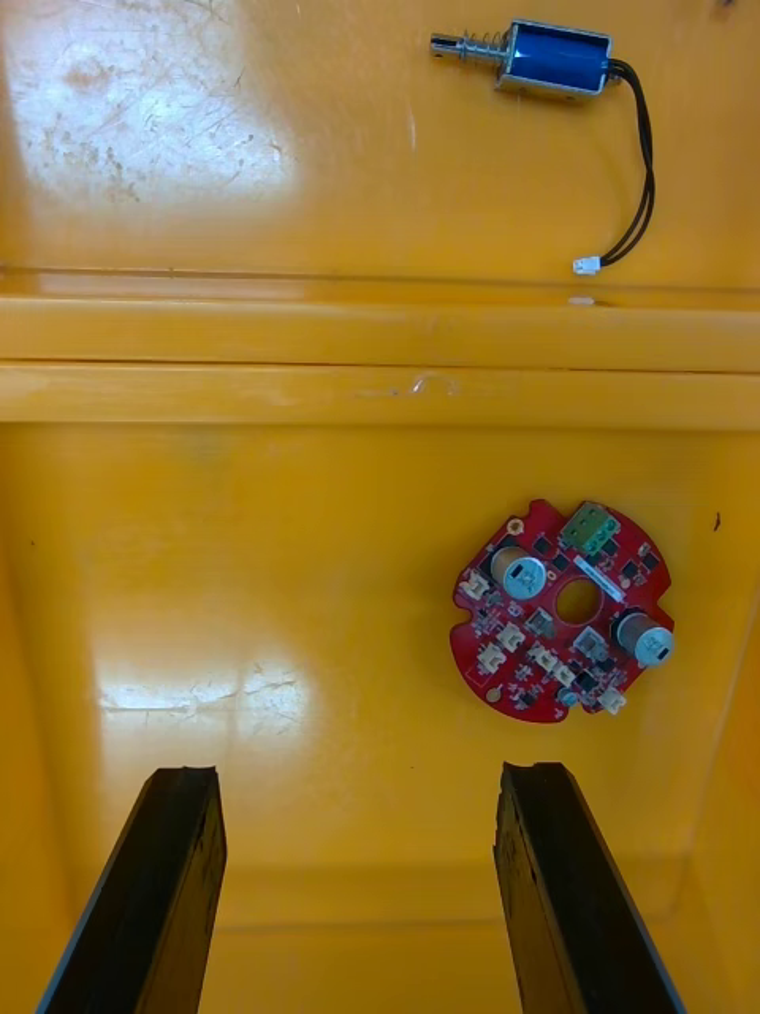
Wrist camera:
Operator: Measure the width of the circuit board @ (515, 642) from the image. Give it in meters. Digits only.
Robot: 0.091
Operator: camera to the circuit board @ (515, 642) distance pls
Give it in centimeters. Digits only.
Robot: 24.1
